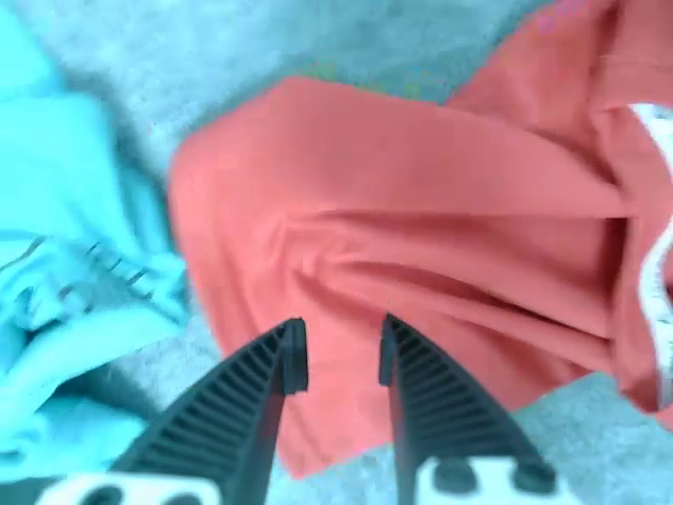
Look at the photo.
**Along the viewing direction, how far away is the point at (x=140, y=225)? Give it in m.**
Around 0.192 meters

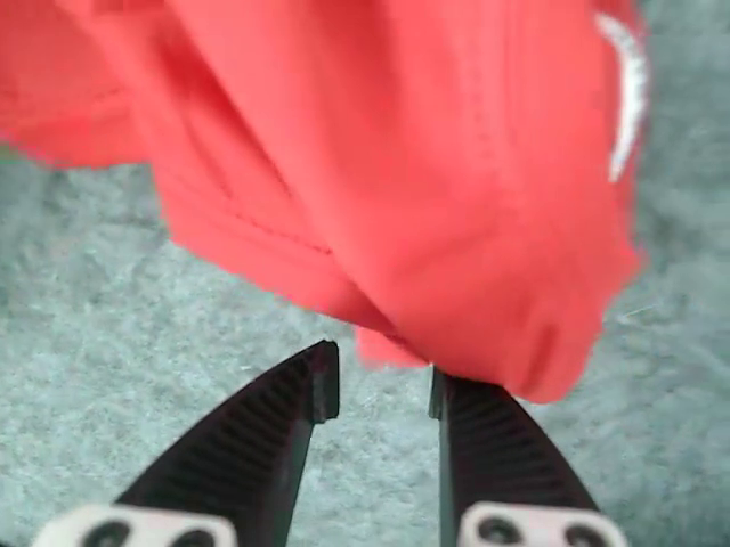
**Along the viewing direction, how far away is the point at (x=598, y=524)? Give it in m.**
Around 0.072 meters

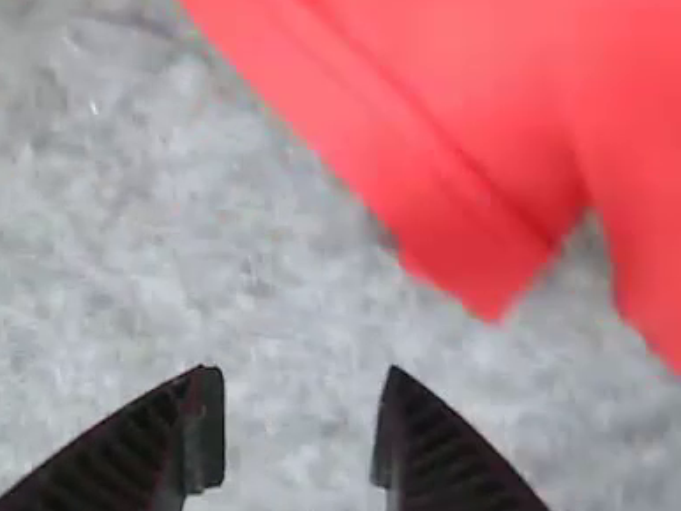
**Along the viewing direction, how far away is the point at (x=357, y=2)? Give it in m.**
Around 0.135 meters

